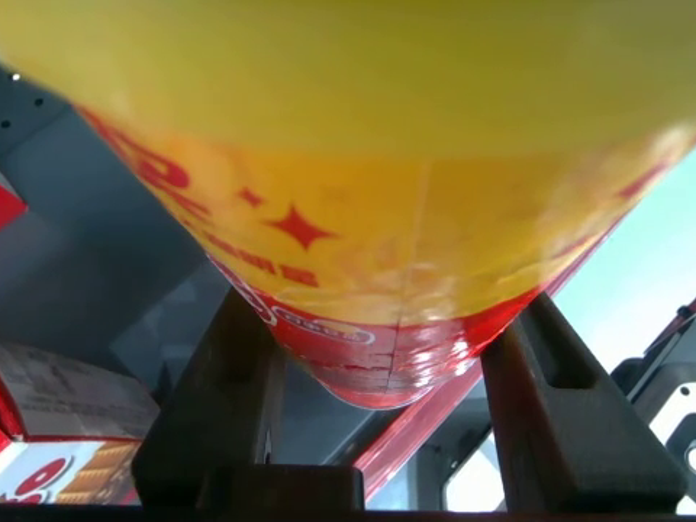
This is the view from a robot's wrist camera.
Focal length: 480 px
depth check: the spot at (105, 248) beyond the spot at (515, 440)?
Answer: yes
Give me the depth of the spot at (638, 490). Answer in a sentence.
Answer: It's about 6.3 cm away.
Not the pixel distance, the real one: how far is the spot at (237, 340) from the spot at (105, 248)? Tell me briefly.
Answer: roughly 22.1 cm
Between the spot at (76, 229) and the spot at (515, 440), how far is it? Tell me briefly.
Answer: About 27.5 cm, straight-line.
Camera-to-spot at (76, 229) range? Tell me briefly.
Answer: Around 27.6 cm.
